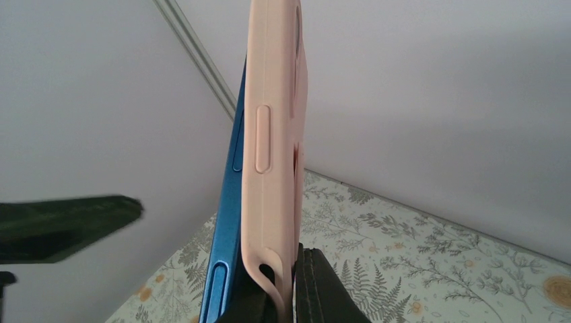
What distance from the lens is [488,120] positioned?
0.969 ft

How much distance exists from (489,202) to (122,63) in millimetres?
659

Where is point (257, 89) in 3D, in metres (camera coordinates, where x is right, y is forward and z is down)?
(-0.007, 0.074, -0.019)

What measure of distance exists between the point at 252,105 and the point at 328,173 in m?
0.576

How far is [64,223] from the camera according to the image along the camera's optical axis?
9.7 centimetres

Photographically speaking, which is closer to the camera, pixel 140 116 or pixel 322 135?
pixel 322 135

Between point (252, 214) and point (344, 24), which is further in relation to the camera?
point (344, 24)

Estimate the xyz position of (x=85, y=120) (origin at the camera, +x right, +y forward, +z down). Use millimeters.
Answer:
(-381, 543, -82)

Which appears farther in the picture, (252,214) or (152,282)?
(152,282)

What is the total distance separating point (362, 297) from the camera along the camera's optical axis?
16.55 inches

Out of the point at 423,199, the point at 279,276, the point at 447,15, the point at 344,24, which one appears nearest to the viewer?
the point at 279,276

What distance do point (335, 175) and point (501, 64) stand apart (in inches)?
15.53

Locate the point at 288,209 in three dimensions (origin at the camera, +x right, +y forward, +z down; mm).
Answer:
(0, 70, 11)

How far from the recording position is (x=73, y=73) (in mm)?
514

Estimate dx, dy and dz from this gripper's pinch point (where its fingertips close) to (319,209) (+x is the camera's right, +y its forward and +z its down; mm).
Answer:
(63, 483, 57)

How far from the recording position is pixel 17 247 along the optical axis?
11.2 cm

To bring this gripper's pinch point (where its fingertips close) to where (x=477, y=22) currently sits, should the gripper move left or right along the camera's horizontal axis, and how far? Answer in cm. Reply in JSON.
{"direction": "right", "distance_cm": 15.9}

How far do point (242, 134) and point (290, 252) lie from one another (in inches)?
1.45

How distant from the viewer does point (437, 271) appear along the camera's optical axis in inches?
15.87

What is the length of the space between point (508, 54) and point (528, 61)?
0.051 feet

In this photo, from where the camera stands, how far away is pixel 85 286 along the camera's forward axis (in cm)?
61.6

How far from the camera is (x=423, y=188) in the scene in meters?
0.449

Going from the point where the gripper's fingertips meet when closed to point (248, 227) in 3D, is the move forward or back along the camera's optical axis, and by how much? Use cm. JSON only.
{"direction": "back", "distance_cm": 2.7}

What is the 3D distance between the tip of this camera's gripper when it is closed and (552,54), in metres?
0.267

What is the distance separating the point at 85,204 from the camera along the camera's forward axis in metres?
0.094

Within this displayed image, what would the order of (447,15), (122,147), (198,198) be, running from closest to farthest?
1. (447,15)
2. (122,147)
3. (198,198)

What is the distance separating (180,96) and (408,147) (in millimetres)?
491
